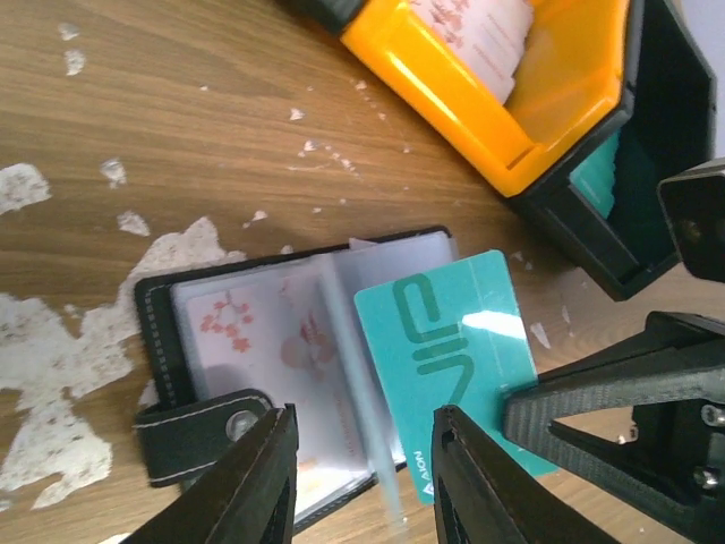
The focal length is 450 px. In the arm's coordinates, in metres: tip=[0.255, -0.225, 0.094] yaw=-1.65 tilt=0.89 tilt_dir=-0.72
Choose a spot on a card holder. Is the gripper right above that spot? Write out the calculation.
Card holder: at (170, 456)
Going straight down, the gripper lands at: (247, 416)
Offset right in the image: about -0.022 m
Offset up in the image: about -0.011 m
Image right, in the arm's axes = (cos(yaw), sin(yaw)) = (cos(-1.65), sin(-1.65)) = (-0.079, -0.997)
Image up, in the arm's axes = (-sin(yaw), cos(yaw)) = (0.997, -0.079)
Move = offset right * image right + offset up * image up = -0.022 * (-0.079, -0.997) + (-0.011) * (0.997, -0.079) = (-0.009, 0.023) m
Goal = tip + move = (0.255, -0.225) + (-0.009, 0.023) = (0.246, -0.202) m
Length of the move = sqrt((-0.009)^2 + 0.023^2) = 0.025 m
Lined up (within 0.02 m)? 0.025 >= 0.02, so no
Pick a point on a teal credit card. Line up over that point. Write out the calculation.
Teal credit card: at (444, 328)
Going straight down, the gripper lands at: (247, 416)
Offset right in the image: about 0.056 m
Offset up in the image: about 0.029 m
Image right, in the arm's axes = (cos(yaw), sin(yaw)) = (cos(-1.65), sin(-1.65)) = (-0.079, -0.997)
Image up, in the arm's axes = (-sin(yaw), cos(yaw)) = (0.997, -0.079)
Move = offset right * image right + offset up * image up = 0.056 * (-0.079, -0.997) + 0.029 * (0.997, -0.079) = (0.024, -0.058) m
Goal = tip + move = (0.255, -0.225) + (0.024, -0.058) = (0.279, -0.283) m
Length of the move = sqrt(0.024^2 + (-0.058)^2) = 0.063 m
Already lined up (within 0.02 m)? 0.063 >= 0.02, so no
